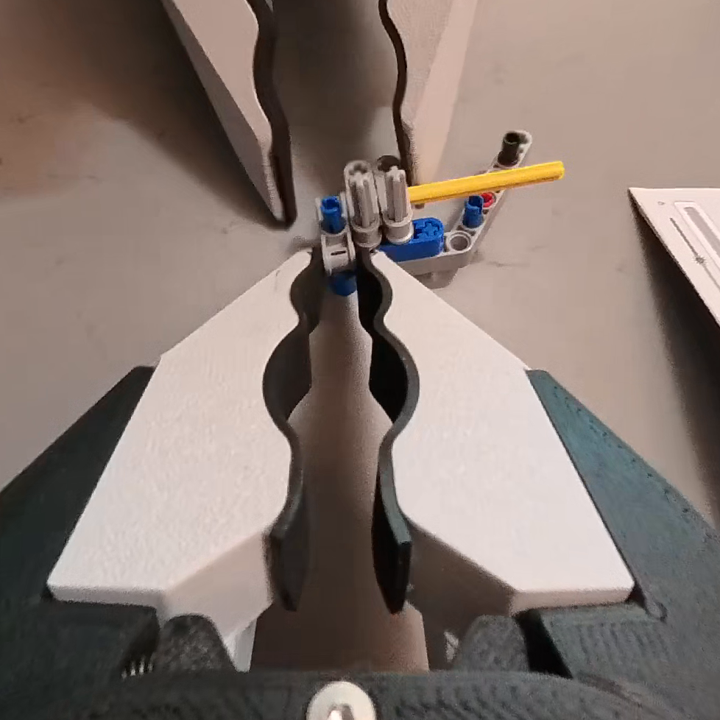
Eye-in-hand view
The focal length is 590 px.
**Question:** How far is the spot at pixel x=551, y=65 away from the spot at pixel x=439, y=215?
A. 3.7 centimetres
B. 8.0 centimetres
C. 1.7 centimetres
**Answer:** B

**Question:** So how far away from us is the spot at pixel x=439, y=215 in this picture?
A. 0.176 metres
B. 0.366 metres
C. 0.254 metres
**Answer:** A

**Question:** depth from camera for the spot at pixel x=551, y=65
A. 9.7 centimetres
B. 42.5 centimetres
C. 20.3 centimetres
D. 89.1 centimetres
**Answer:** C

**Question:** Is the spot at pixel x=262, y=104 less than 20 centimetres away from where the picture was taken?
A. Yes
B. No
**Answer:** A

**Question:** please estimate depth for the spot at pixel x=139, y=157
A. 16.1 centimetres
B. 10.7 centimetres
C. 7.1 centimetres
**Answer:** A

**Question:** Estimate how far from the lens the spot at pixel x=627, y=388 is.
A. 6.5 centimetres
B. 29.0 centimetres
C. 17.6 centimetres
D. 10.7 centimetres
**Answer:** C

